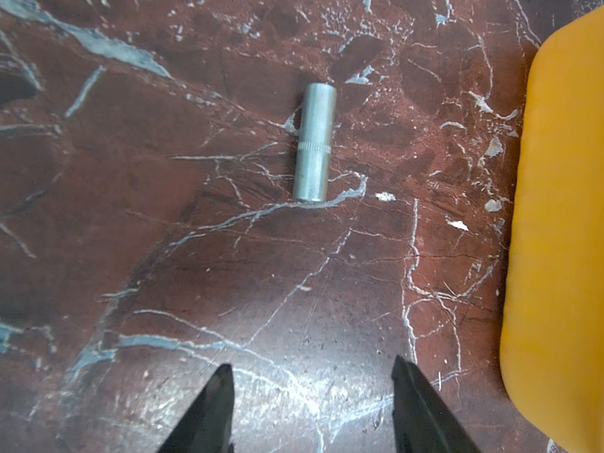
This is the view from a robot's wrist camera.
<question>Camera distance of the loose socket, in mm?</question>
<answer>143</answer>
